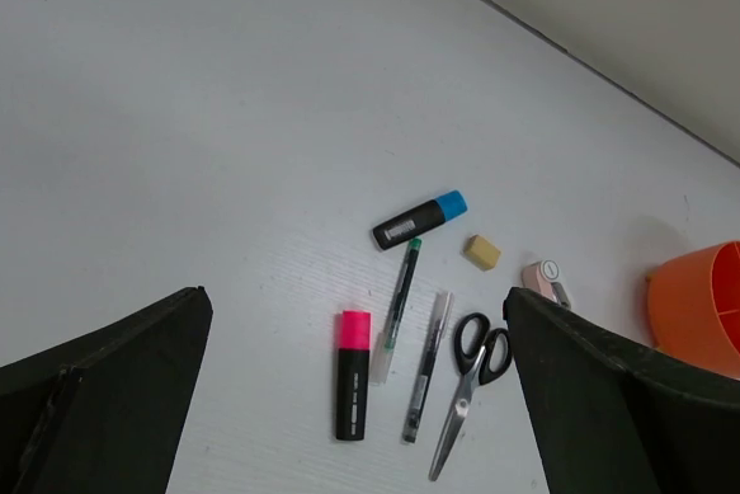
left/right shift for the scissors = 9.7 cm to the right
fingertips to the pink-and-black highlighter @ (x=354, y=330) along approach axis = 12.5 cm
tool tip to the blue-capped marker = 34.3 cm
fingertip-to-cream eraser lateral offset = 11.0 cm to the right
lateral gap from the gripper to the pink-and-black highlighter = 1.2 cm to the left
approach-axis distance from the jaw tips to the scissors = 12.6 cm
